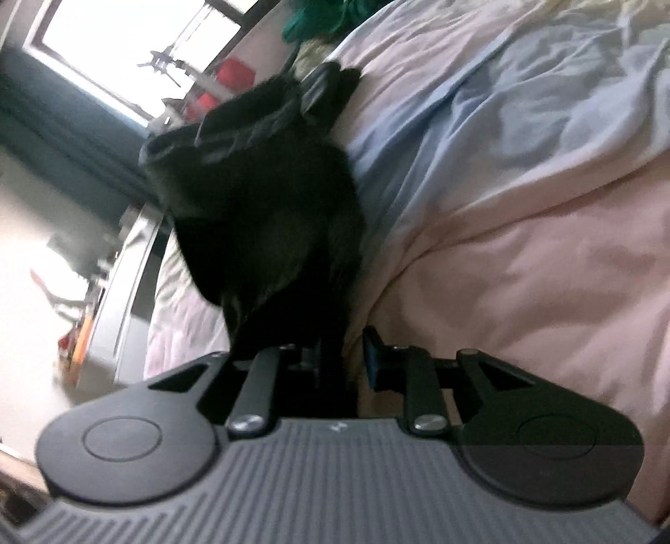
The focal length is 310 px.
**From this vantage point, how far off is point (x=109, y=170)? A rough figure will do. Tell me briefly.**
The camera is 1532 millimeters from point (x=109, y=170).

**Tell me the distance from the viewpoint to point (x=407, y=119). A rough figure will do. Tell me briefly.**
The depth is 299 millimeters.

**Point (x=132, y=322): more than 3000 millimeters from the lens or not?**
no

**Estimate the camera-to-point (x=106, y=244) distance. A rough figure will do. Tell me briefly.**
I'd say 1545 millimeters.

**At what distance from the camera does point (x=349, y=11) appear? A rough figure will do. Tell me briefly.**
The depth is 1032 millimeters.

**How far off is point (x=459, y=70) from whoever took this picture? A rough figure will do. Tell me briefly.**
284 millimeters from the camera.

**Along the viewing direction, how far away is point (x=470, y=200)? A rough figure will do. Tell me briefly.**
It's 199 millimeters away.

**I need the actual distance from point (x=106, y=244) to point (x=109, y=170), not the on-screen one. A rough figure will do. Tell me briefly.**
Looks like 483 millimeters.

